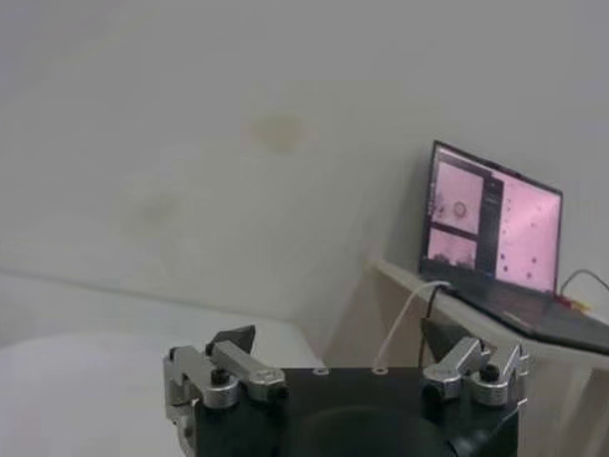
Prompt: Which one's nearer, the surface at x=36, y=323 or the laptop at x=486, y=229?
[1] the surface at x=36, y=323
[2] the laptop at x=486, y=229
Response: 1

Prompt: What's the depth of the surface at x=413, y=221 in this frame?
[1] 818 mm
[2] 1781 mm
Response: 1

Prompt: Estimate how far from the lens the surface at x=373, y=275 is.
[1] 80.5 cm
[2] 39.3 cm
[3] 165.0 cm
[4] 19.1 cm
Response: 1

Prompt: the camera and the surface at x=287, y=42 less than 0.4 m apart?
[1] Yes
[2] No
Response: 2

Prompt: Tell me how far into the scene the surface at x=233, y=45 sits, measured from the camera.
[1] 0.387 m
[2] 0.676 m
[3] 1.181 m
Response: 2

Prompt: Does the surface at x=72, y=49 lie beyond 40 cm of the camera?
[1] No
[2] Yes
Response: 2

